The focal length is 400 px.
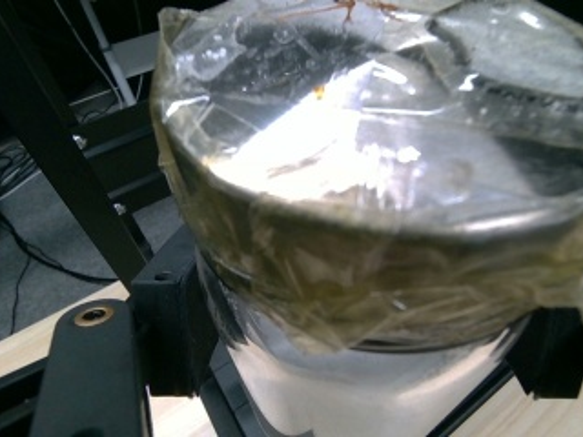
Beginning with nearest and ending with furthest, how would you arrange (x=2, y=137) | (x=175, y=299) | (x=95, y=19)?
(x=175, y=299)
(x=95, y=19)
(x=2, y=137)

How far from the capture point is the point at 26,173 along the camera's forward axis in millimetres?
1816

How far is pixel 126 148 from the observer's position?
0.784 ft

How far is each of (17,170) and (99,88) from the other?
558 mm

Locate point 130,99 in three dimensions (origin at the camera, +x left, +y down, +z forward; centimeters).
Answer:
(76.6, -57.0, 193.5)

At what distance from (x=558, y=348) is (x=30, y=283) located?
159.4 cm

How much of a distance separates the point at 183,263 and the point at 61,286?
1.463 metres

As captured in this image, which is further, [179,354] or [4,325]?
[4,325]

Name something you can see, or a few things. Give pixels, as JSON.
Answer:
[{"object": "glass jar", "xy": [385, 226]}]

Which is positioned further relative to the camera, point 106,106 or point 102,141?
point 106,106

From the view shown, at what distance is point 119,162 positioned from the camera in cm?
24.0

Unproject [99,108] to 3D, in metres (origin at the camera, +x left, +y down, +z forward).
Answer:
(0.995, -0.573, 2.113)

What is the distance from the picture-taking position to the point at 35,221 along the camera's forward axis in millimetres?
1583

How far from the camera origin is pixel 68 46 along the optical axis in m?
1.842

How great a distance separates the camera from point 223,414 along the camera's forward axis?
1.071ft

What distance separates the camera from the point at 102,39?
1.717m

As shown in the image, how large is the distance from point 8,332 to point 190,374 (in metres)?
1.458

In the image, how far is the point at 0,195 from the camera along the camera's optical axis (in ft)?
5.658
